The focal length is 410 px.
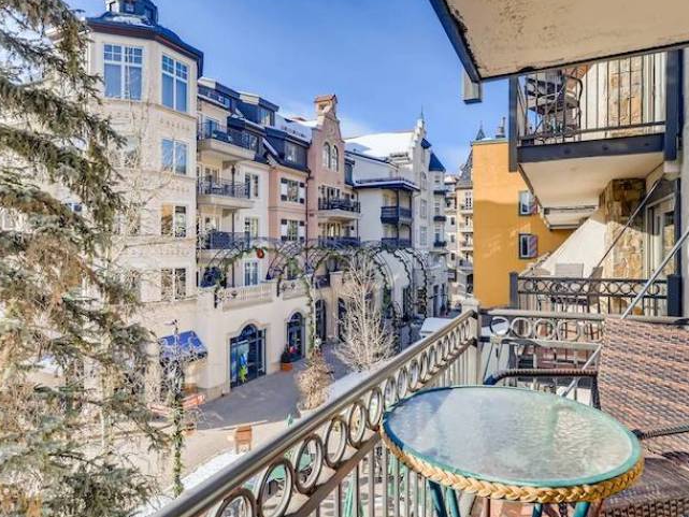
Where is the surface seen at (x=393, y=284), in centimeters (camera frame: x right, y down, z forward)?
(310, 155, 2547)

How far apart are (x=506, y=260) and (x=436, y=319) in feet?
13.7

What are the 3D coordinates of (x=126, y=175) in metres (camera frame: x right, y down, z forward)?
(-5.43, -2.09, 10.43)

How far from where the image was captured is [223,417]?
42.8 ft

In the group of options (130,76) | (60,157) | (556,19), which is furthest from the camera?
(130,76)

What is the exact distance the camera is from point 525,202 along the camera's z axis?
1544 cm

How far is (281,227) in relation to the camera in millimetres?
19933

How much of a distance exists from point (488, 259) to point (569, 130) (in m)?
11.5

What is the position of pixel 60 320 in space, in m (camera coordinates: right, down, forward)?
(-3.58, 0.78, 5.39)

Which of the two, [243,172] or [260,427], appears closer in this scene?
[260,427]

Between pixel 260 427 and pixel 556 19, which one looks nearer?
pixel 556 19

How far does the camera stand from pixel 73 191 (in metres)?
5.69

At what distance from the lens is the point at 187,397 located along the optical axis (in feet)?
43.2

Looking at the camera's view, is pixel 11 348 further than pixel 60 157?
No

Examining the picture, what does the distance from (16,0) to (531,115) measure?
701cm

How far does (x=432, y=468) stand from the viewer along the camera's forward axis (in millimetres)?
1321

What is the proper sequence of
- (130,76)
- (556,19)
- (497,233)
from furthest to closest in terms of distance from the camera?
(497,233) > (130,76) > (556,19)

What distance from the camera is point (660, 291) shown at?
17.8ft

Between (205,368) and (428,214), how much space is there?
880 inches

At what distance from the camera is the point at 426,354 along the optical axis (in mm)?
2346

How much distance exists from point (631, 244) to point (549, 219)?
24.5 ft

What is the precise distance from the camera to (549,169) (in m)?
5.65

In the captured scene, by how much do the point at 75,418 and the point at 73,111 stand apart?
3961 mm
